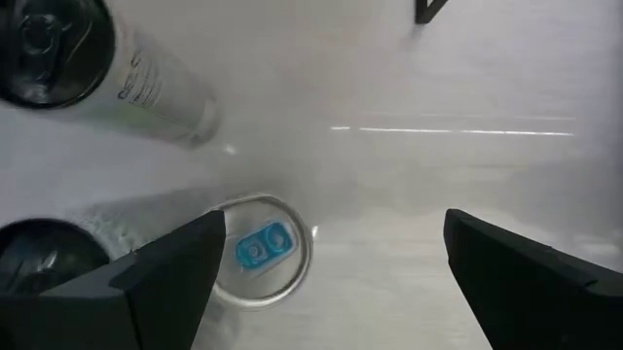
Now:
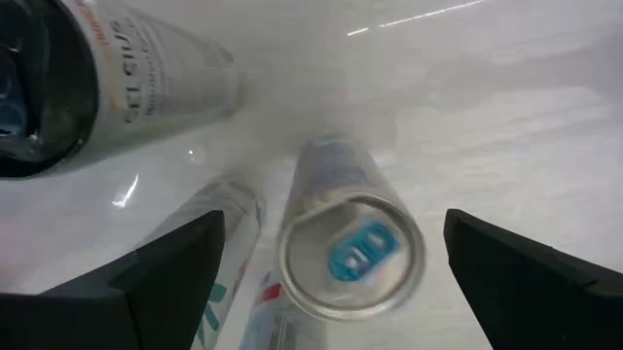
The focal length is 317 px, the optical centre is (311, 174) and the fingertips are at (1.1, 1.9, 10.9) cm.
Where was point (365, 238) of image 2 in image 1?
[268, 233]
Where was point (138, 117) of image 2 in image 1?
[127, 98]
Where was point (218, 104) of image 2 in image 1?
[191, 127]
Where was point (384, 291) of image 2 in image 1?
[276, 285]
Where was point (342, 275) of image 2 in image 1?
[244, 261]
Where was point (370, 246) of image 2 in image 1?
[271, 241]
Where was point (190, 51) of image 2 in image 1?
[181, 76]
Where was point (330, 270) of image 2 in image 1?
[236, 254]
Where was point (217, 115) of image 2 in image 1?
[187, 137]
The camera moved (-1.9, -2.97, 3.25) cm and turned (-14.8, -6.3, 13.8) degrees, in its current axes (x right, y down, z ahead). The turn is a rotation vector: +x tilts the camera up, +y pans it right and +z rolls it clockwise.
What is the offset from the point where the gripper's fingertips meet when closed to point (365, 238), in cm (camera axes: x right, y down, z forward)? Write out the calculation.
Match in image 1: (268, 233)
Lens distortion: small
Without the rotation = (268, 233) rotated by (14.8, 6.3, -13.8) degrees = (309, 155)
Parallax in y = 155 - 238 = -83 px
Pixels from centre = 155 - 174 = -19 px
Depth = (focal length * move down - pixels from centre * move ahead) / parallax = (317 * (-2.97) - (-19) * 3.25) / (-83) = (-941.49 - (-61.75)) / (-83) = -879.74 / (-83) = 10.6 cm
Right of the camera = (x - centre x) * depth / focal length = (365 - 311) * 10.6 / 317 = 1.8 cm
Down from the camera = (y - centre y) * depth / focal length = (238 - 174) * 10.6 / 317 = 2.1 cm
From the fingertips = (right, down, depth) - fingertips = (1.8, 2.1, 10.6) - (1.1, 1.9, 10.9) = (0.7, 0.2, -0.3) cm
Would closing now pinch that exact spot? yes
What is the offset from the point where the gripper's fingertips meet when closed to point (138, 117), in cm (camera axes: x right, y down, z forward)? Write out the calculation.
Match in image 1: (127, 98)
Lens distortion: small
Without the rotation = (127, 98) rotated by (14.8, 6.3, -13.8) degrees = (136, 57)
Parallax in y = 57 - 117 = -60 px
Pixels from centre = 57 - 174 = -117 px
Depth = (focal length * move down - pixels from centre * move ahead) / parallax = (317 * (-2.97) - (-117) * 3.25) / (-60) = (-941.49 - (-380.25)) / (-60) = -561.24 / (-60) = 9.4 cm
Right of the camera = (x - centre x) * depth / focal length = (138 - 311) * 9.4 / 317 = -5.1 cm
Down from the camera = (y - centre y) * depth / focal length = (117 - 174) * 9.4 / 317 = -1.7 cm
From the fingertips = (right, down, depth) - fingertips = (-5.1, -1.7, 9.4) - (1.1, 1.9, 10.9) = (-6.2, -3.6, -1.5) cm
Would closing now pinch that exact spot? no
